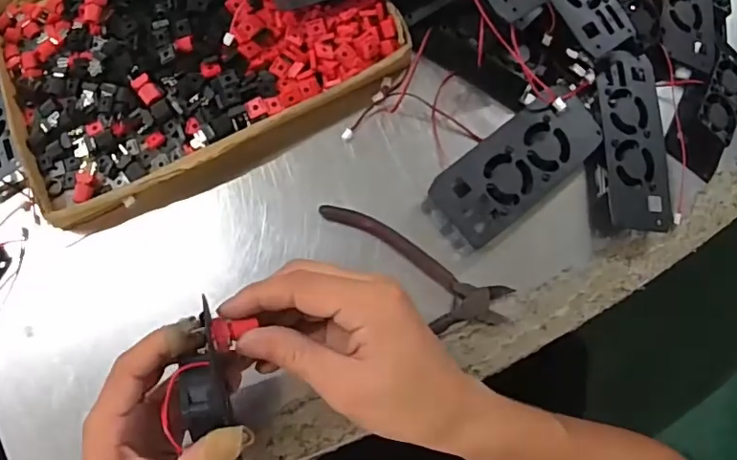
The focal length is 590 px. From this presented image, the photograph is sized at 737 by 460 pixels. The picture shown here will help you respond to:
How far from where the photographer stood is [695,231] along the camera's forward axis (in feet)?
1.440

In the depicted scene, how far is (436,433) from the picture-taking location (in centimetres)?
28.5

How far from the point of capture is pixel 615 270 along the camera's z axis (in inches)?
16.80

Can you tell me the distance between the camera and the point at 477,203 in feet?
1.367

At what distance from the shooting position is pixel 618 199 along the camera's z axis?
417 millimetres

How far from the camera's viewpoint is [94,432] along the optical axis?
27.4 cm

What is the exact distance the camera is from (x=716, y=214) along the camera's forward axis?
0.444 metres

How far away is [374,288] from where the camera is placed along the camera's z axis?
27.5 cm
